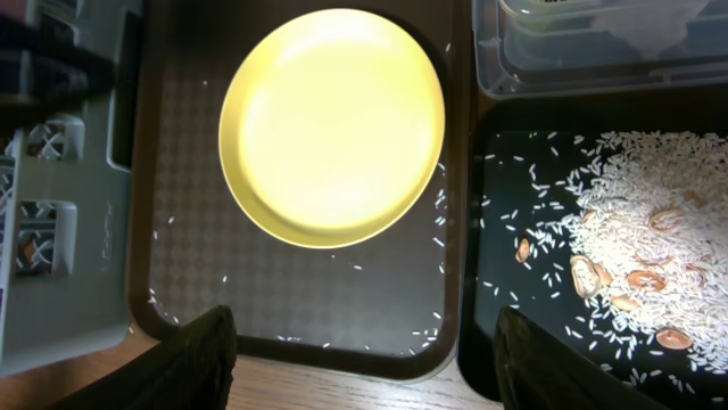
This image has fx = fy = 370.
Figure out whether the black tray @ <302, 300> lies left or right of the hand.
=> left
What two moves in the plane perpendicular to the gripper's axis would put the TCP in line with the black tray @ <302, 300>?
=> left by 0.049 metres / down by 0.125 metres
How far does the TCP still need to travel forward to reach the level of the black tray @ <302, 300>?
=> about 0.168 metres
